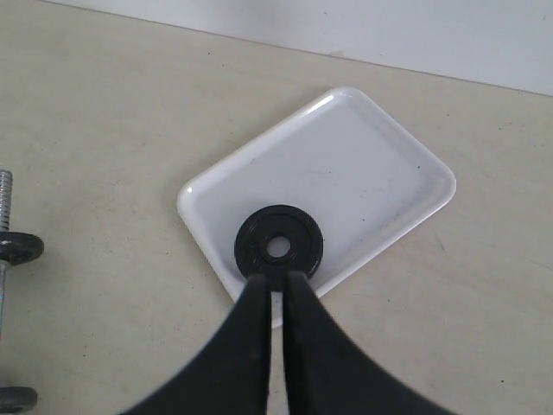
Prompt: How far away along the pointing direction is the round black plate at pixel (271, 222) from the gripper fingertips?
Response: 0.320 meters

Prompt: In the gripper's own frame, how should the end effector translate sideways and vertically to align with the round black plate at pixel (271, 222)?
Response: 0.001 meters to the right; 0.124 meters down

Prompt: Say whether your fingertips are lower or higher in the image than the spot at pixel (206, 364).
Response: higher

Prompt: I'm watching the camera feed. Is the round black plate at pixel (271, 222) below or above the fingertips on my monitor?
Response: above

